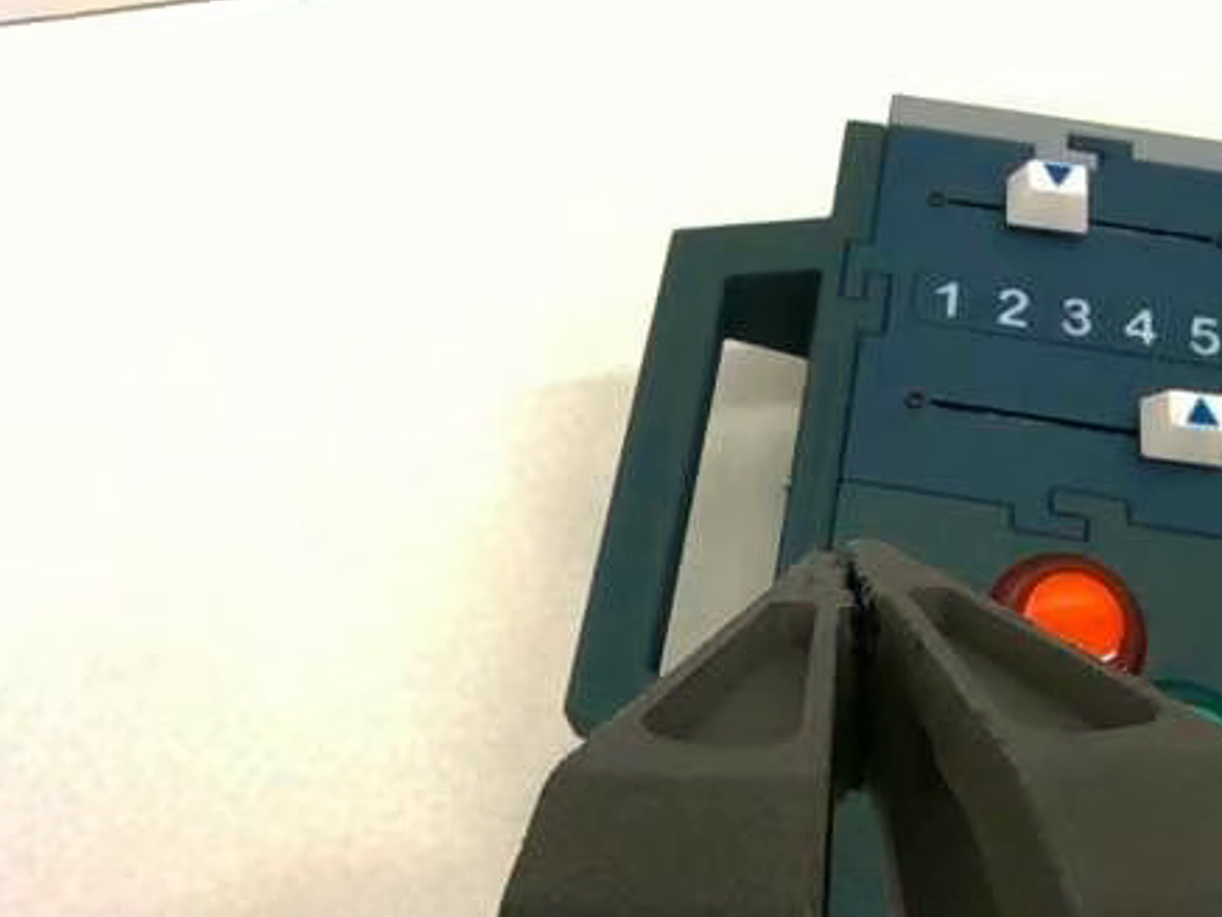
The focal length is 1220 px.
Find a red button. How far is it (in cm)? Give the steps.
Pixel: (1052, 588)
Edges: (1017, 568), (1145, 637)
Apparent size = √((1145 − 1017)² + (637 − 568)²) = 145 px
Actual size ≈ 2.9 cm
Depth = focal length × actual size ÷ apparent size = 1220 × 2.9 ÷ 145 = 24.4 cm
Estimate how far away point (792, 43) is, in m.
0.43
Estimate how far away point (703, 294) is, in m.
0.28
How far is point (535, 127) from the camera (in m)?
0.41
